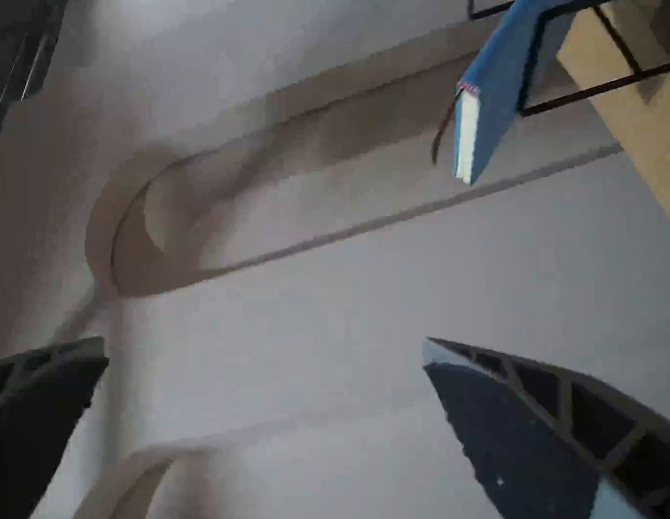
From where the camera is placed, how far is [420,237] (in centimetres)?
143.5

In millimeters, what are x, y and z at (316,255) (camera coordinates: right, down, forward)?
(-52, -8, 1500)

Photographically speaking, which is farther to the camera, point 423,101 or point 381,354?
point 423,101

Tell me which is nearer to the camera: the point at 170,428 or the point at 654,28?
the point at 654,28

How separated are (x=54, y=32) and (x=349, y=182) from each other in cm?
316.9

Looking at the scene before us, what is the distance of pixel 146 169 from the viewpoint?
208.5 cm

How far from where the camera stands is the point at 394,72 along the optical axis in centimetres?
194.6

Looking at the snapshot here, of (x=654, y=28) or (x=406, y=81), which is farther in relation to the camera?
(x=406, y=81)

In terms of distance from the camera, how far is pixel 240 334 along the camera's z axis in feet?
4.752

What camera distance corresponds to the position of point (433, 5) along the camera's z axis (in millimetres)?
1879

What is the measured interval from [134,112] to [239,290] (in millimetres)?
1212

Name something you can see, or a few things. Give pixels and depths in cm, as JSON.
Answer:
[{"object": "blue book", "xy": [530, 28], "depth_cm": 27.6}]

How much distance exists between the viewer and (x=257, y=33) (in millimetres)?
2145

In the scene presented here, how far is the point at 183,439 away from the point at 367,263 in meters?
0.742

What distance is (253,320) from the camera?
1.457m

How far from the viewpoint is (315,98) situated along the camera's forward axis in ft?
6.496

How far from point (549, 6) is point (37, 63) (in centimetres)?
372.4

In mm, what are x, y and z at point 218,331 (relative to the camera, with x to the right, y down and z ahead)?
(-358, 232, 1471)
